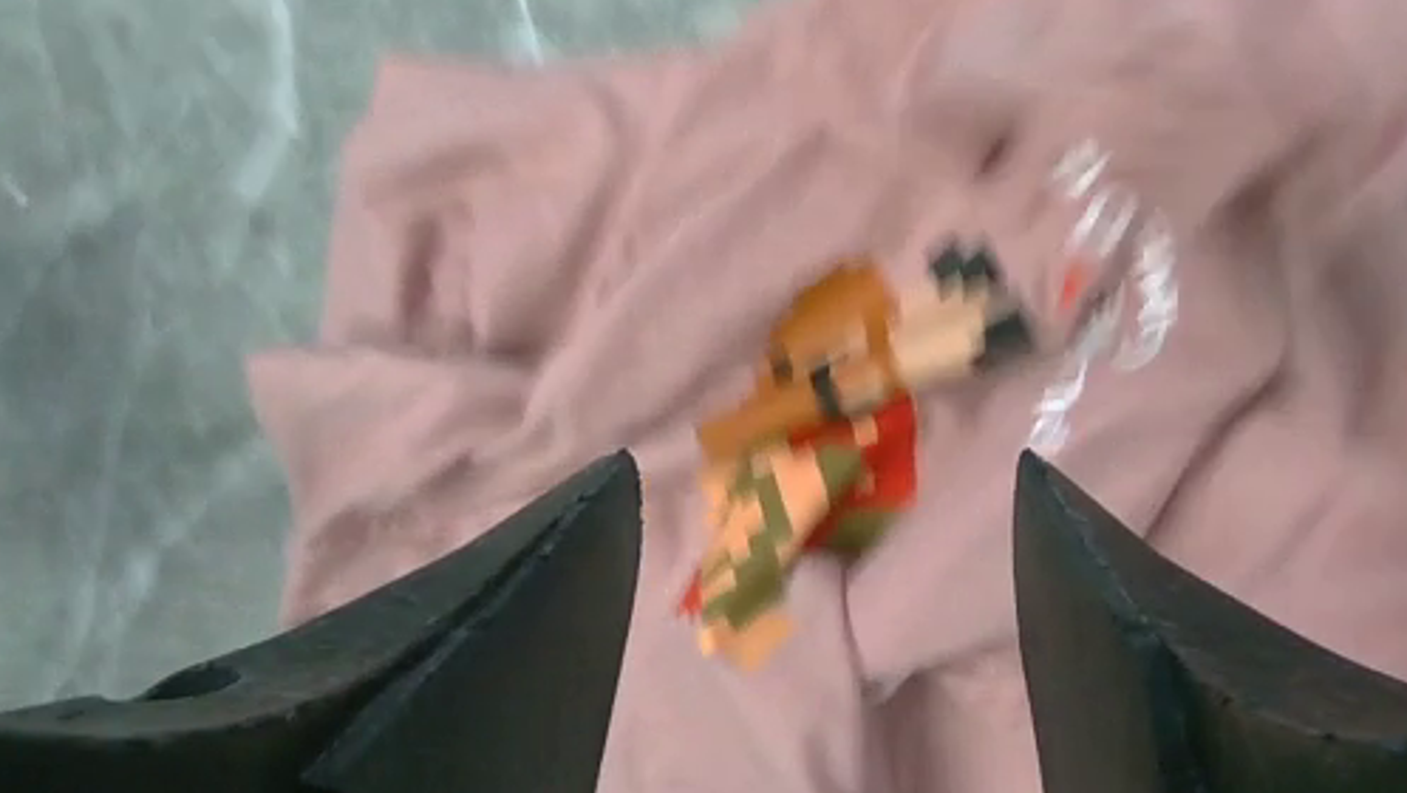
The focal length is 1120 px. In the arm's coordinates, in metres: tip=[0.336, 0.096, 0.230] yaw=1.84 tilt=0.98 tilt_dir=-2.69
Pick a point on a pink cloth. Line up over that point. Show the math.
Pink cloth: at (1388, 7)
Where the gripper would land: (1037, 459)
Offset right in the image ≈ 0.105 m
Offset up in the image ≈ 0.130 m
Image right, in the arm's axes = (cos(yaw), sin(yaw)) = (cos(1.84), sin(1.84)) = (-0.266, 0.964)
Image up, in the arm's axes = (-sin(yaw), cos(yaw)) = (-0.964, -0.266)
Move = offset right × image right + offset up × image up = 0.105 × (-0.266, 0.964) + 0.130 × (-0.964, -0.266) = (-0.153, 0.067) m
Goal = tip + move = (0.336, 0.096) + (-0.153, 0.067) = (0.183, 0.163) m
Distance to move = √((-0.153)² + 0.067²) = 0.167 m
Lined up before moving (within 0.02 m)? 0.167 ≥ 0.02, so no
